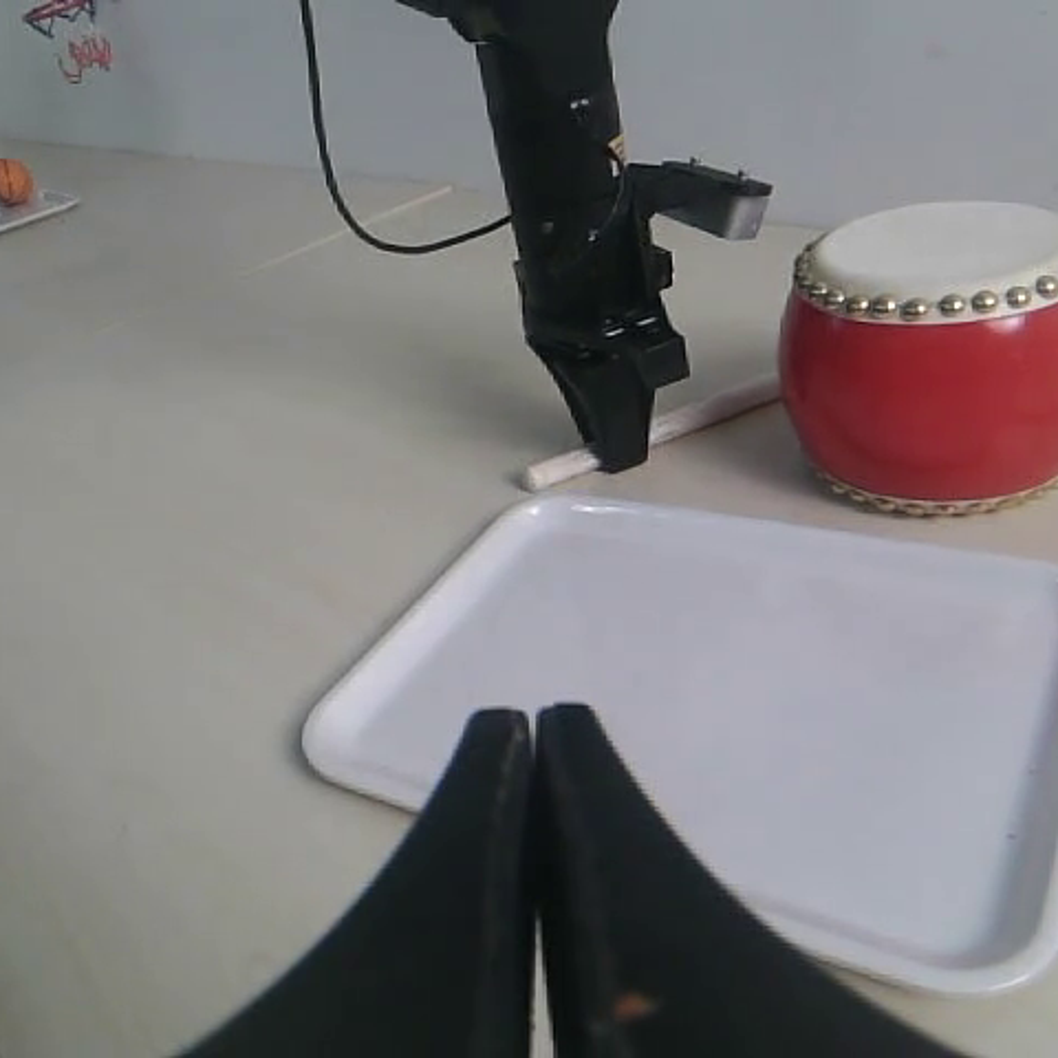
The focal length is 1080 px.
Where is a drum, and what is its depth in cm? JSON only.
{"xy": [951, 336], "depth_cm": 42.7}
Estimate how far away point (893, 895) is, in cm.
32.1
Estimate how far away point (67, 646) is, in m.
0.51
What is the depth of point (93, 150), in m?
1.58
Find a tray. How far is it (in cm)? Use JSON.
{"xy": [862, 721], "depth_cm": 38.1}
